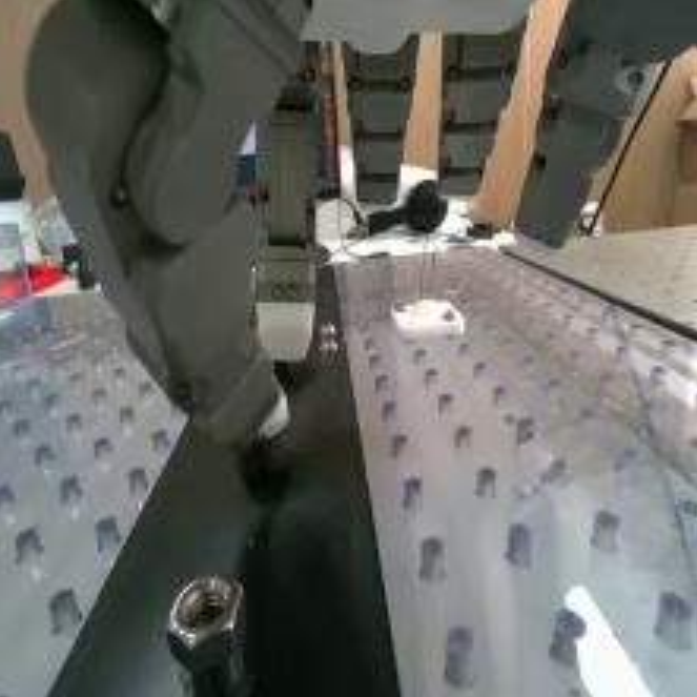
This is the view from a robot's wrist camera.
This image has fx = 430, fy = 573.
whats closer to the camera the shiny metal nut at (206, 607) or the spot at pixel (534, 398) -> shiny metal nut at (206, 607)
What distance is the spot at pixel (569, 357) from the camera at (centimeters)? Digits only. -> 21.4
What is the distance between the camera and the spot at pixel (86, 493) (centimeters)? Digits only. -> 15.5
Can you estimate how far the shiny metal nut at (206, 607) is from the spot at pixel (389, 629) (centimeters)? Digits only. -> 3.7
What's the distance to the spot at pixel (389, 629) from the camera position (centimeters)? Digits only. -> 9.0
If I'm looking through this camera, how far away is the spot at pixel (402, 231) (centimeters)? Digits only. -> 109.2
